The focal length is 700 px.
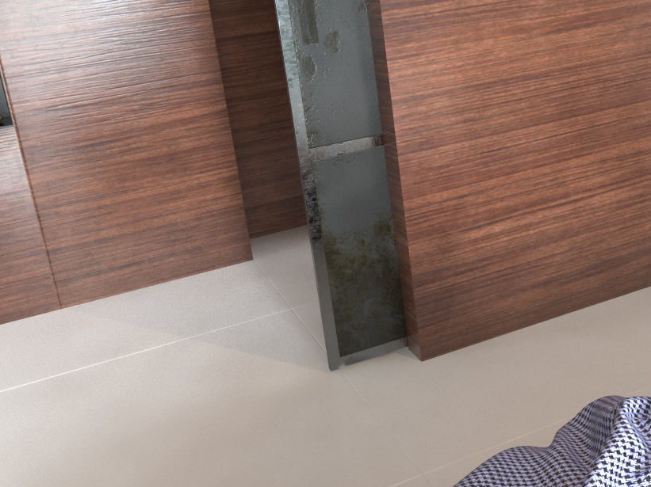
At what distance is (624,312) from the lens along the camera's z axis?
233 cm

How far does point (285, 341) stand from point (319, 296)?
1.29 ft

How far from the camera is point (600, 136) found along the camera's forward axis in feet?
7.30

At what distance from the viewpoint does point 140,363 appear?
248cm

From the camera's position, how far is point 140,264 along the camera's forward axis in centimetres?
310

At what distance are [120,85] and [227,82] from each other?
59cm

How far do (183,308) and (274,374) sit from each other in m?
0.73

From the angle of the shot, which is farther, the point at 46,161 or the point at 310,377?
the point at 46,161

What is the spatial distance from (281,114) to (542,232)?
63.0 inches

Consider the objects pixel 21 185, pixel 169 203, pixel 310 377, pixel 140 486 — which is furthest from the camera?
pixel 169 203

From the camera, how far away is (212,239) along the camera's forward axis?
10.4ft

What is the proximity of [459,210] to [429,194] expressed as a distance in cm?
12

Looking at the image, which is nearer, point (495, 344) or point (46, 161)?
point (495, 344)

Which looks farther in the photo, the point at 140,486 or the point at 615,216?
the point at 615,216

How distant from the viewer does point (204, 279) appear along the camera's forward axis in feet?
10.2

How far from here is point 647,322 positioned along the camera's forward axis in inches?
88.7

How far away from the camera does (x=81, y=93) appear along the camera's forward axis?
9.21 feet

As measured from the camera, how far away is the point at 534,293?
7.57ft

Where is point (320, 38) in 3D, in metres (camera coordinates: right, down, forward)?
(-0.01, -0.58, 1.92)

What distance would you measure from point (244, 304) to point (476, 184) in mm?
1128

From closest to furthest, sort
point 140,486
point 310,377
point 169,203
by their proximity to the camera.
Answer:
1. point 140,486
2. point 310,377
3. point 169,203

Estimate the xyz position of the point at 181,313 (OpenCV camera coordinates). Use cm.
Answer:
(-57, 27, 283)

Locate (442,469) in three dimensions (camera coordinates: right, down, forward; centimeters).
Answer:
(28, 54, 176)
